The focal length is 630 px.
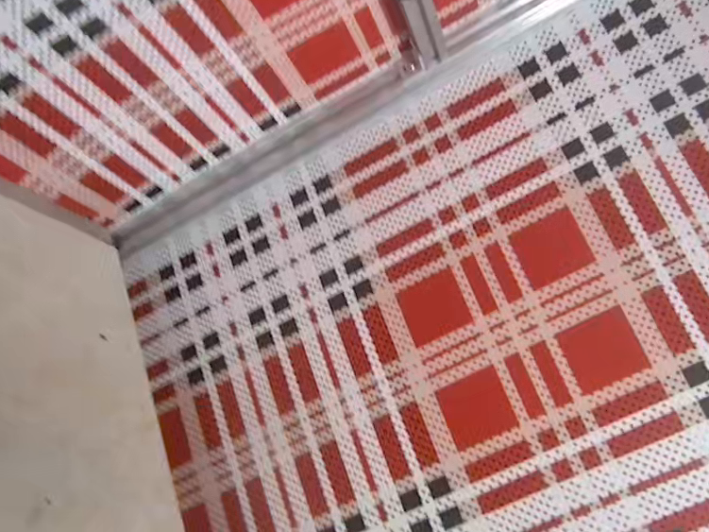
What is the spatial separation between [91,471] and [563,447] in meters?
0.458

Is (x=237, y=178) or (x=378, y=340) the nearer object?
(x=378, y=340)

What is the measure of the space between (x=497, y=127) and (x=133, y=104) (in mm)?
406

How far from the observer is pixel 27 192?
0.703m

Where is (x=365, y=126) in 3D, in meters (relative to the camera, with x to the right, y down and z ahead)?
(0.015, -0.161, 0.800)

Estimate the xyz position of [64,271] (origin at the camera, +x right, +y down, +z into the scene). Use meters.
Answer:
(-0.305, 0.007, 0.674)

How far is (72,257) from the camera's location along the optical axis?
694 mm

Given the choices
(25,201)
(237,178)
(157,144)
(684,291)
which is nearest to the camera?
(684,291)

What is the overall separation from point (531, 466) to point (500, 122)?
1.186ft

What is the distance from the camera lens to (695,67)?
695 mm

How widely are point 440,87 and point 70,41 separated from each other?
16.05 inches

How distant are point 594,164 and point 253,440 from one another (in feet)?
1.587

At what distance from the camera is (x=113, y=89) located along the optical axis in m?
0.663

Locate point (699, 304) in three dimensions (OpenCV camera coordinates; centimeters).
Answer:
(34.4, 3.7, 63.5)

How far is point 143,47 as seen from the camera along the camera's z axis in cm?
63.4

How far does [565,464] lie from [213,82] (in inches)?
20.72

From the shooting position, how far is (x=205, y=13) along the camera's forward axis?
2.041 feet

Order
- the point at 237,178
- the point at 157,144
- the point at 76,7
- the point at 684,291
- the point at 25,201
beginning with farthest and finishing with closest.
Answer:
the point at 237,178 > the point at 157,144 > the point at 25,201 > the point at 684,291 > the point at 76,7

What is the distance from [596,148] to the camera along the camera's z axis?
2.316 ft

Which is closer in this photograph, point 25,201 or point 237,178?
point 25,201

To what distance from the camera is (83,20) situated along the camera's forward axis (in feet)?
1.921

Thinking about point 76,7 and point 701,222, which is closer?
point 76,7

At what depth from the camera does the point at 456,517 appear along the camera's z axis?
655 mm
